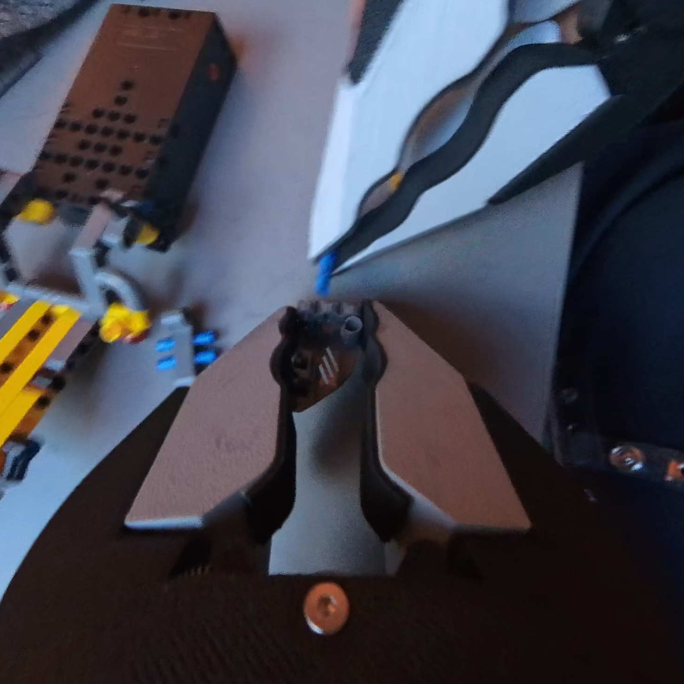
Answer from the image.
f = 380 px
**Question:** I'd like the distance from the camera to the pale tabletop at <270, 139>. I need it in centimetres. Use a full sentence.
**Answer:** Along the camera's viewing axis, the pale tabletop at <270, 139> is 18.0 cm out.

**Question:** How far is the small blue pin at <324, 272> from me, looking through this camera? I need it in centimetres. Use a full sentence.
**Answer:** Measured from the camera, the small blue pin at <324, 272> is 15.3 cm away.

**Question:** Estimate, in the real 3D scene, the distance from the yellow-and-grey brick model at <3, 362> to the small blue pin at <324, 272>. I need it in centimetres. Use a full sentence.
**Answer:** The distance from the yellow-and-grey brick model at <3, 362> to the small blue pin at <324, 272> is 12.9 cm.

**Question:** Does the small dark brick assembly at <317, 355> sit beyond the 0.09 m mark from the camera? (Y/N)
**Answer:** Y.

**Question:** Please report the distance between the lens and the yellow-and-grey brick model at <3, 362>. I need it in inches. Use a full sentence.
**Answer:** In this image, the depth of the yellow-and-grey brick model at <3, 362> is roughly 5.6 in.

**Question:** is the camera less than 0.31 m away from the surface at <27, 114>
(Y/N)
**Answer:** Y.

